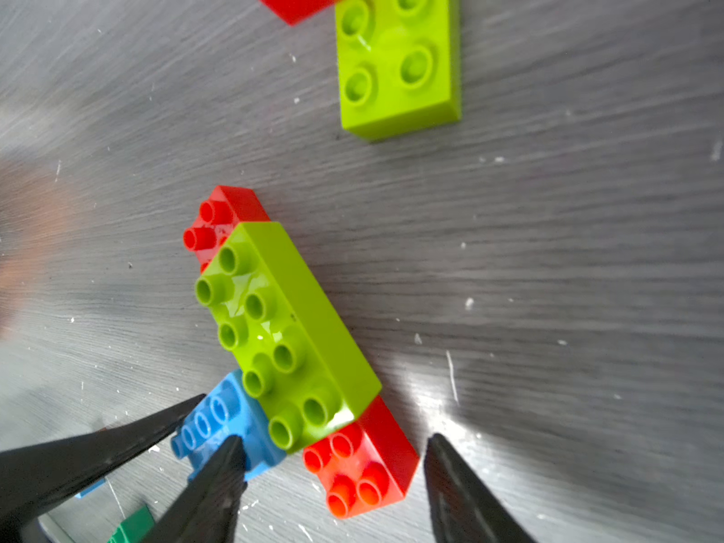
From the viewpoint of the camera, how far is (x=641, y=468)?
0.289 feet

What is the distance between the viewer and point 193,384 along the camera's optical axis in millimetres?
180

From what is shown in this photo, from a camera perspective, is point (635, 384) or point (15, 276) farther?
point (15, 276)

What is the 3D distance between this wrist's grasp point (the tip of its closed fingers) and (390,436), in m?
0.024

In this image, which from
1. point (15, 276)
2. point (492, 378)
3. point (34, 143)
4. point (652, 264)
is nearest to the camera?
point (652, 264)

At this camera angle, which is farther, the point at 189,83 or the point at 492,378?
the point at 189,83

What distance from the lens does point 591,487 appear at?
0.094 metres

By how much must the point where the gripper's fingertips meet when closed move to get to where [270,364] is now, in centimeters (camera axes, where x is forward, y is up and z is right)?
(0.2, 2.3, -2.3)

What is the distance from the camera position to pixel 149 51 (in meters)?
0.156

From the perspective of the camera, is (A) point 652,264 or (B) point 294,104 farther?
(B) point 294,104

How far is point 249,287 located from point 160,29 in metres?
0.145

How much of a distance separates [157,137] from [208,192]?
5.0cm

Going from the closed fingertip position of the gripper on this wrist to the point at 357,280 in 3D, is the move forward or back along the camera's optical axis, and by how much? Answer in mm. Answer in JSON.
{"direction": "forward", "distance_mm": 25}

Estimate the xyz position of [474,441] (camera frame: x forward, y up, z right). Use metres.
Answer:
(0.108, -0.055, 0.038)

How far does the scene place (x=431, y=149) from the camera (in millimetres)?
101

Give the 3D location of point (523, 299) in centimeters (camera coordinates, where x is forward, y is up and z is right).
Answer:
(9.5, -0.8, 4.8)

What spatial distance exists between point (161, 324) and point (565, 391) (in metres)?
0.211

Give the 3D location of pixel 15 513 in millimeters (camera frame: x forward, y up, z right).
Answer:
(83, -68, -104)

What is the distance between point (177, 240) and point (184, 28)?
99mm

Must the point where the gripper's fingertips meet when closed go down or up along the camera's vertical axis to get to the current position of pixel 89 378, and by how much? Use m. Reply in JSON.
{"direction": "down", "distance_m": 0.038}

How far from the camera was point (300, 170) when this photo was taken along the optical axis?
0.124 meters

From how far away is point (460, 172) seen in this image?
0.321ft

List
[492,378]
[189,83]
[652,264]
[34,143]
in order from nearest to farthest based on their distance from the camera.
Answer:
[652,264], [492,378], [189,83], [34,143]

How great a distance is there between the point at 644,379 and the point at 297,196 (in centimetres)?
12.3

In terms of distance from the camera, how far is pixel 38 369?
321 mm

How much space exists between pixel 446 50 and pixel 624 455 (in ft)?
0.368

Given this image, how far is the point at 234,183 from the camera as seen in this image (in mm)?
141
